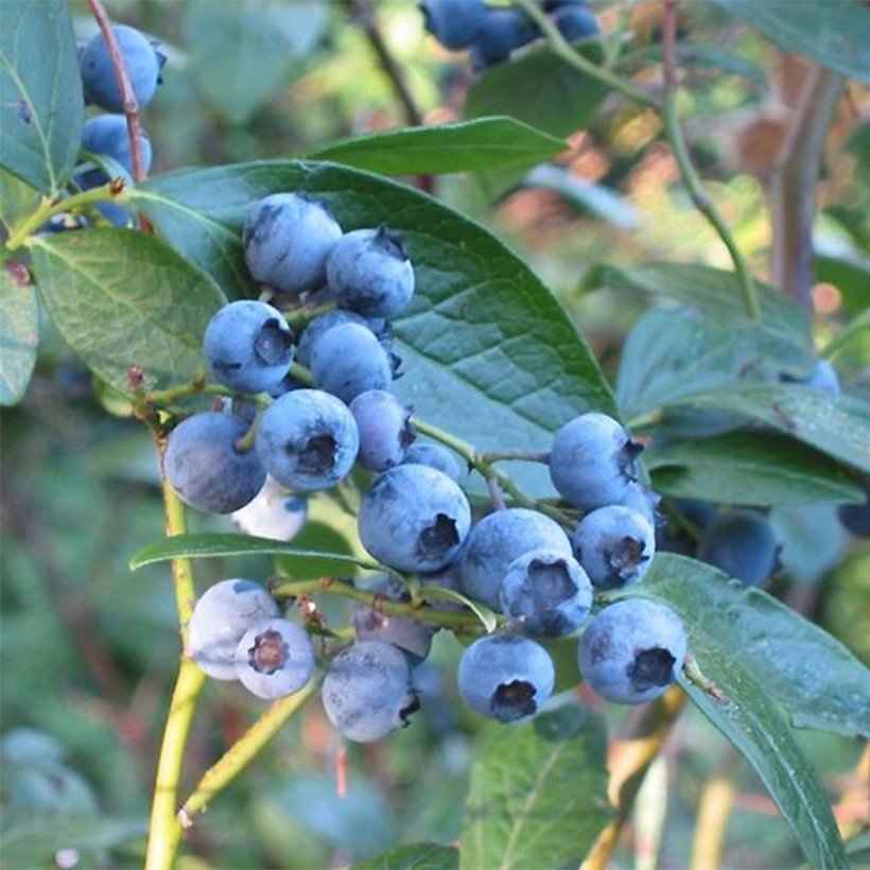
Prompt: What's the camera depth reading for the blueberry cluster near (111, 101)?
Options: 70.1 centimeters | 120.8 centimeters | 23.6 centimeters | 40.7 centimeters
Response: 40.7 centimeters

Prompt: What is the distance between the camera and the blueberry near (414, 519)?
Options: 7.2 centimeters | 33.1 centimeters | 15.4 centimeters | 71.1 centimeters
Response: 33.1 centimeters

Prompt: Camera distance of the broad green leaf near (448, 310)?
Options: 60.0 centimeters | 38.4 centimeters | 93.5 centimeters
Response: 38.4 centimeters

